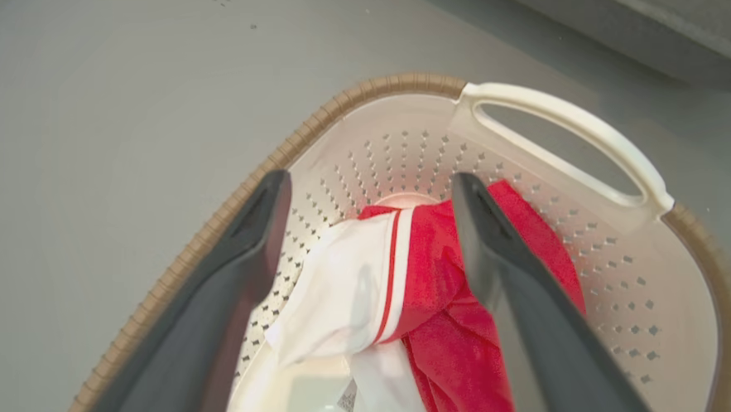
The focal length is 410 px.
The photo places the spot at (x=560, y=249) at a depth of 26.2 cm.
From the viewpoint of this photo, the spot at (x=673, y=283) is 20.9 cm away.
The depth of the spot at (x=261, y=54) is 40.4 cm.
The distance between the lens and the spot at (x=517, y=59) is 39.3 cm.
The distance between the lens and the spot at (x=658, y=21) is 27.1 cm.
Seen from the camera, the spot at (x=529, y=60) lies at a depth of 39.2 cm.
